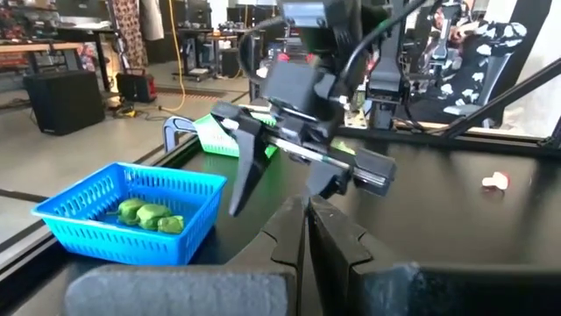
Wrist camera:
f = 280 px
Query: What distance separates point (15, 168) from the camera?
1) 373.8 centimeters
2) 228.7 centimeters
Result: 2
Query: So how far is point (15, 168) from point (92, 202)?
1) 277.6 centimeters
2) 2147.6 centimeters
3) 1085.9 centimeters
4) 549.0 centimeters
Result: 1
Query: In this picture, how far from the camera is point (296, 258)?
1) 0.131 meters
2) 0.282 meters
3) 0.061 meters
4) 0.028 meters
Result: 3
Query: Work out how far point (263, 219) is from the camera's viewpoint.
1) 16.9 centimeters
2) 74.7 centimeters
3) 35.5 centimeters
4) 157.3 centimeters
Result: 3
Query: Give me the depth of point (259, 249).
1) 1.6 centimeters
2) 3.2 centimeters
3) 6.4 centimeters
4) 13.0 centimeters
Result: 3
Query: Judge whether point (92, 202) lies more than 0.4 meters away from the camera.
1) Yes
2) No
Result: 2
